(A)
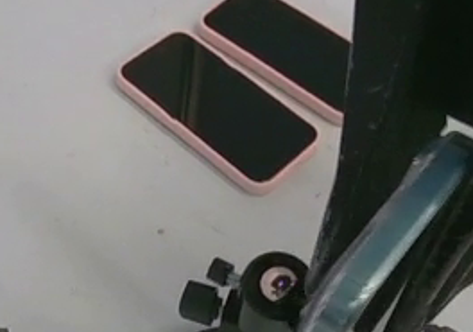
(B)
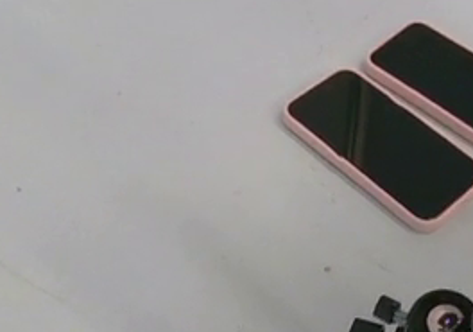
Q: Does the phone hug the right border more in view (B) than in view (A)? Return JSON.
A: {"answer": "yes"}
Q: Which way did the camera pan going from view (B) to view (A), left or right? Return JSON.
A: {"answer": "right"}
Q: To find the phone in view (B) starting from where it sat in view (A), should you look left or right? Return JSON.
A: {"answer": "right"}
